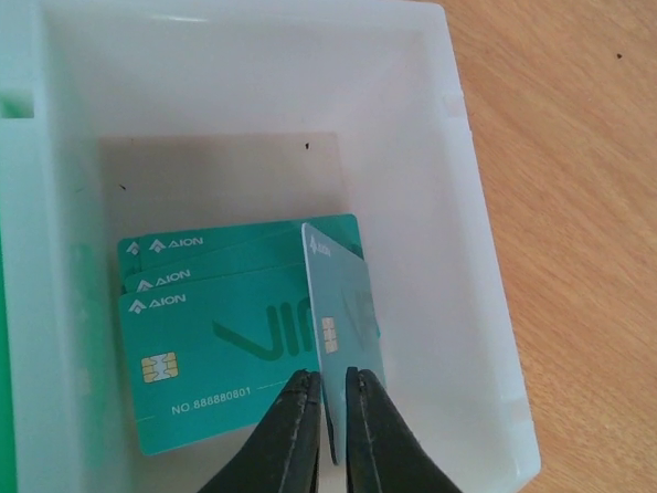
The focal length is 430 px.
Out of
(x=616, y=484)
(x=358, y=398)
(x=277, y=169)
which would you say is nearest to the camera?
(x=358, y=398)

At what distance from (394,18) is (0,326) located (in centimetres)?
12.6

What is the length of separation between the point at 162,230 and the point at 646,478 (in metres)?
0.275

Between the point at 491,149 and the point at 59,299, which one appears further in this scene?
the point at 491,149

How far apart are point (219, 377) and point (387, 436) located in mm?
101

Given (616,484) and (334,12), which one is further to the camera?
(616,484)

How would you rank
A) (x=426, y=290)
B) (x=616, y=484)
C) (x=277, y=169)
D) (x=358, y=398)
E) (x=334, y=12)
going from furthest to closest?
(x=616, y=484)
(x=277, y=169)
(x=426, y=290)
(x=334, y=12)
(x=358, y=398)

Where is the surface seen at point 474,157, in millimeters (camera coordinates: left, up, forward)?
(-43, 26, 128)

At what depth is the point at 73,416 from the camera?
0.280 ft

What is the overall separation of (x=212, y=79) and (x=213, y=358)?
0.310ft

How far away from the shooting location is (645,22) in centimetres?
29.5

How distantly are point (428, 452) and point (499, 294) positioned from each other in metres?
0.068

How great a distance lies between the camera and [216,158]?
0.595ft

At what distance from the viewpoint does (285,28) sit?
11.8 cm

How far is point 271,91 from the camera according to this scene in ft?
0.498

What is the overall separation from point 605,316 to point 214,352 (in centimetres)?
21.3

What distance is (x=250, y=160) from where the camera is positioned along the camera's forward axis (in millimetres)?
186

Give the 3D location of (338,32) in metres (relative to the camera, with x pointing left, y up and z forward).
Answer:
(-0.003, 0.062, 0.124)

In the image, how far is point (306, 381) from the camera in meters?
0.087

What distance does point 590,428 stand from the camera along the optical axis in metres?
0.223

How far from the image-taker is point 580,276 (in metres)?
0.238

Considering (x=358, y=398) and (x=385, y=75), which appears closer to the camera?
(x=358, y=398)

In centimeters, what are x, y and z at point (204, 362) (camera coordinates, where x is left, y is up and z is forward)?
(4.3, -4.1, 15.2)
